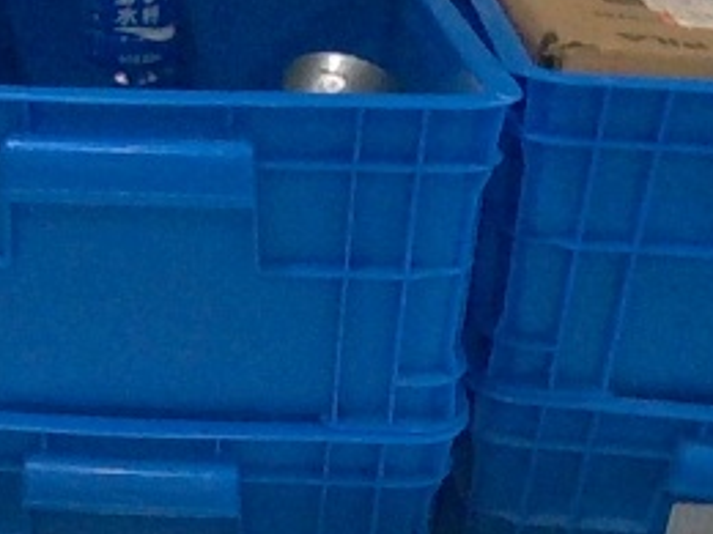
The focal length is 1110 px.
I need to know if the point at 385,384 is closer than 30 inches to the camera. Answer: yes
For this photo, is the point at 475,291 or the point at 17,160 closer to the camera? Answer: point at 17,160
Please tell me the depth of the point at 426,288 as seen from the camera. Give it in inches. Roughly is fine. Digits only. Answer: 20
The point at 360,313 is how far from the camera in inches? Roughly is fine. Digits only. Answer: 20
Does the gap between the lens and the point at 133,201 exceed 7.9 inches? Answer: yes
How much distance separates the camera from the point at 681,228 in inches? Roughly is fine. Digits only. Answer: 21
